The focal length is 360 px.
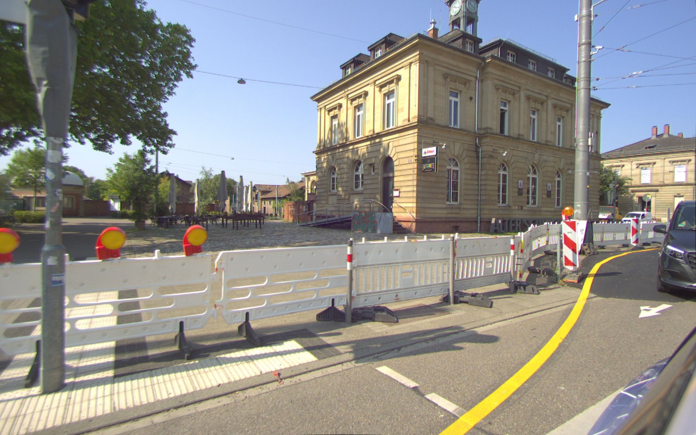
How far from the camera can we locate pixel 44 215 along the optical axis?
97.1 feet

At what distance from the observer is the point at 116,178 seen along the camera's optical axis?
138 feet

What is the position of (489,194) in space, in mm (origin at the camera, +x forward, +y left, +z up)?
(22366, -9057, 1107)

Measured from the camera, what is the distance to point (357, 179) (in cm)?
2529

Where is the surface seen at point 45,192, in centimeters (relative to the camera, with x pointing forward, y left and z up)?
(3700, 3063, 205)

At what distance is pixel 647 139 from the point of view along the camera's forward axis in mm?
52990

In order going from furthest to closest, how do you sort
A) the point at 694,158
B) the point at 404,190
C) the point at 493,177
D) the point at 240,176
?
1. the point at 694,158
2. the point at 240,176
3. the point at 493,177
4. the point at 404,190

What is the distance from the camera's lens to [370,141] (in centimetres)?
2327

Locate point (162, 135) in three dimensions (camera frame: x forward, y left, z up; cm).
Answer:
(2436, 1221, 511)

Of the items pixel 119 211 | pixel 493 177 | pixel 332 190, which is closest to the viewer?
pixel 493 177

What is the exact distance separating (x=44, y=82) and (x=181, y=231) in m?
22.3

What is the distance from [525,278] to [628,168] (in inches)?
2272

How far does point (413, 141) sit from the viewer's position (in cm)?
1983

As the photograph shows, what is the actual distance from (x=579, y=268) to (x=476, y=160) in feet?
43.4

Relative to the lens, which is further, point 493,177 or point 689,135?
point 689,135

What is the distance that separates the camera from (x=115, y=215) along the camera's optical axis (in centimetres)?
4186

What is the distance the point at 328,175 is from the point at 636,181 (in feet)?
158

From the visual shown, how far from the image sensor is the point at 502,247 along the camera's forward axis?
23.2 ft

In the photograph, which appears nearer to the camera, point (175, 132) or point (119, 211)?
point (175, 132)

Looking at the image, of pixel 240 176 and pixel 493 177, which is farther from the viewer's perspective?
pixel 240 176

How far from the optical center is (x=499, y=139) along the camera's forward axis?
73.2ft

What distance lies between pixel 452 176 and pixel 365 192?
5.68 metres

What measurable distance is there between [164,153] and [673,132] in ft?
215
